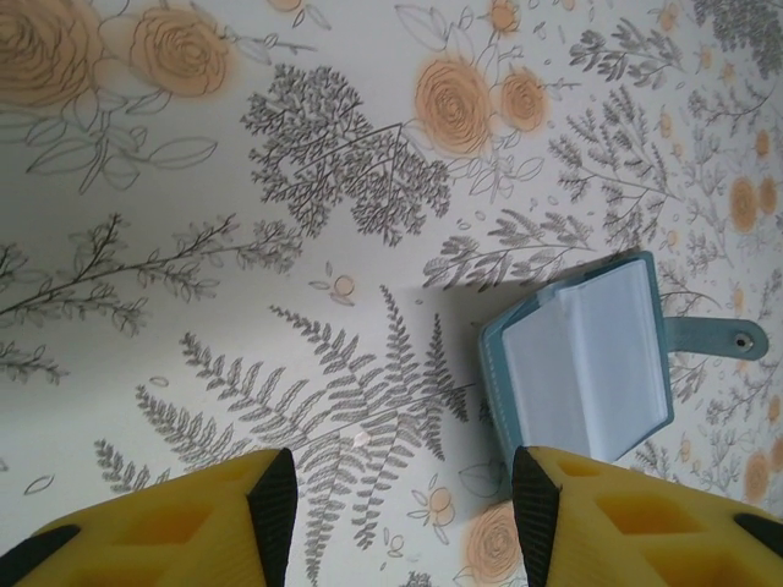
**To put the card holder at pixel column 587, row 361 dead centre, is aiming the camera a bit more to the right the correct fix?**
Yes

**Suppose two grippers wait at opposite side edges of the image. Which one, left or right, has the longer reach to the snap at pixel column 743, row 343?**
Left

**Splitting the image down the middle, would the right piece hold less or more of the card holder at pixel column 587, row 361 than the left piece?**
More

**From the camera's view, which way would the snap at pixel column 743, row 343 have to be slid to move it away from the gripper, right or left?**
Right

